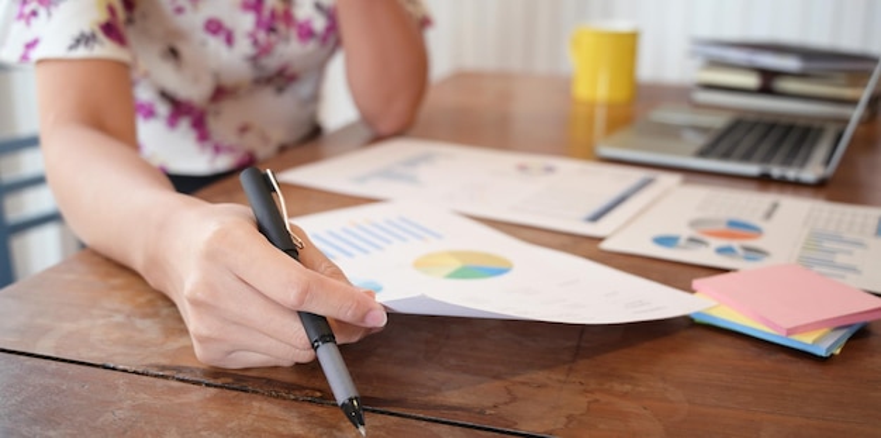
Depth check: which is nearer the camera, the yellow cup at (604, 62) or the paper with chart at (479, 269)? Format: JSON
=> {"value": "paper with chart"}
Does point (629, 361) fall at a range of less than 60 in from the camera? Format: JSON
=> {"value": true}
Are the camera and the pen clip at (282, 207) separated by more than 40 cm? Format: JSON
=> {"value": true}
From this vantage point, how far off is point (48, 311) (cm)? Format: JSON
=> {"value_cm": 76.6}
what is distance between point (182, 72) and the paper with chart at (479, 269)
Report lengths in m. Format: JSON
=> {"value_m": 0.460}
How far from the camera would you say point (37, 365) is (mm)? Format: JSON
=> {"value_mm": 707}
